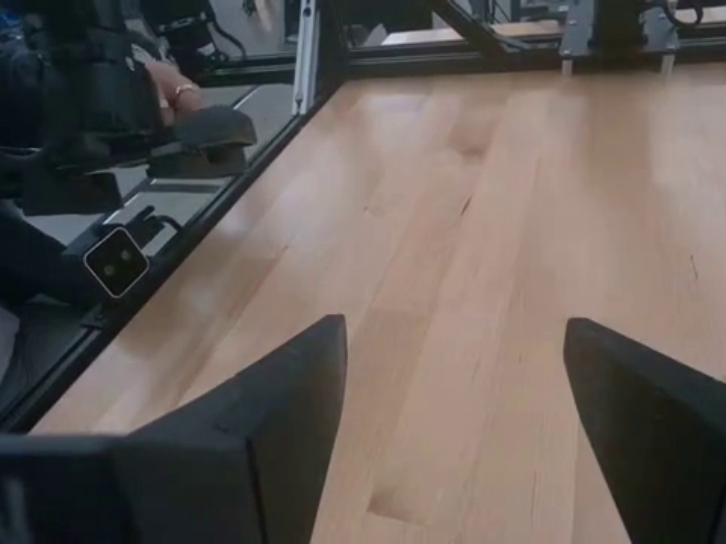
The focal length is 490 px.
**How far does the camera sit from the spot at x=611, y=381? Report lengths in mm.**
about 84 mm

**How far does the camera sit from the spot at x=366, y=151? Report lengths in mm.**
about 521 mm

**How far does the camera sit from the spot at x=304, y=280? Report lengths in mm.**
about 385 mm

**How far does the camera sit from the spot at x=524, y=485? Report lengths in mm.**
about 230 mm

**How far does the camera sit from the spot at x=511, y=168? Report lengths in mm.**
about 436 mm

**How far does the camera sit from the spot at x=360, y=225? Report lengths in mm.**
about 423 mm

